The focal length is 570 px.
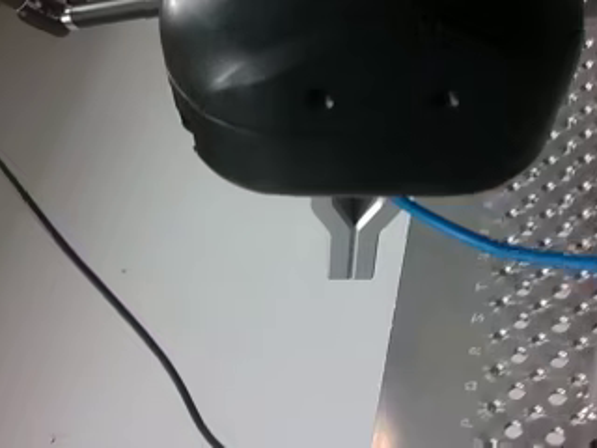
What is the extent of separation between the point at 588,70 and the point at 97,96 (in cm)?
173.2

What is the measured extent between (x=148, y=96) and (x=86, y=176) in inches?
12.47

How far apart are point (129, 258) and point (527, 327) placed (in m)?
1.25

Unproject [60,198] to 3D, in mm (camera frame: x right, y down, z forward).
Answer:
(-684, -72, 1652)

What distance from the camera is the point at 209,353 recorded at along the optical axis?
1.22 metres

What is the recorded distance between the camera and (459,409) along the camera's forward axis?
0.988ft

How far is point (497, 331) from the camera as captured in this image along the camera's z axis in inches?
12.42

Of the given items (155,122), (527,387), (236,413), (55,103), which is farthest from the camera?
(55,103)

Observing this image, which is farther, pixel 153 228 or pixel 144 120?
pixel 144 120

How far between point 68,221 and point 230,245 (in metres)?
0.53

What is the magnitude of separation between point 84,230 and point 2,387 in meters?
0.44

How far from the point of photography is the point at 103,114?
1802mm

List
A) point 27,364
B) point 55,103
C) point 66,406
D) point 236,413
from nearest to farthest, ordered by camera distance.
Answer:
point 236,413 → point 66,406 → point 27,364 → point 55,103

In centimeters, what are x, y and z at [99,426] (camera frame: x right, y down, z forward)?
(-40.9, 41.7, 116.6)

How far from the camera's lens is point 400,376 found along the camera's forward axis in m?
0.32

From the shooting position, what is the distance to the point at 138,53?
75.45 inches

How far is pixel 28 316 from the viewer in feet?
4.65

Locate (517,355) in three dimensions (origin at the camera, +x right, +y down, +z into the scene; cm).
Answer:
(11.9, 7.1, 30.5)

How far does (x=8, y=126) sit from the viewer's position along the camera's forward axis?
6.417 feet

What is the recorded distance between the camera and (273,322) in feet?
3.96

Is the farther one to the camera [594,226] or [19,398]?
[19,398]

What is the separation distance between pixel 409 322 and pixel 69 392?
1116mm

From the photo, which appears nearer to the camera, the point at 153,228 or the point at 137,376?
the point at 137,376
